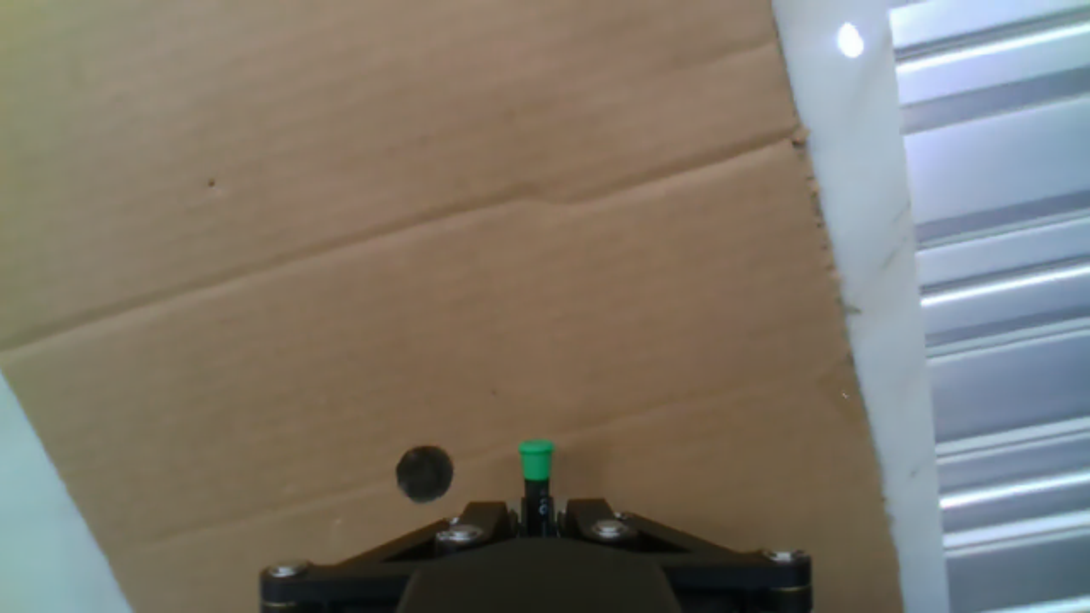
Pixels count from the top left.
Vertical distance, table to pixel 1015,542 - 0.0 cm
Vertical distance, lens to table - 25.7 cm
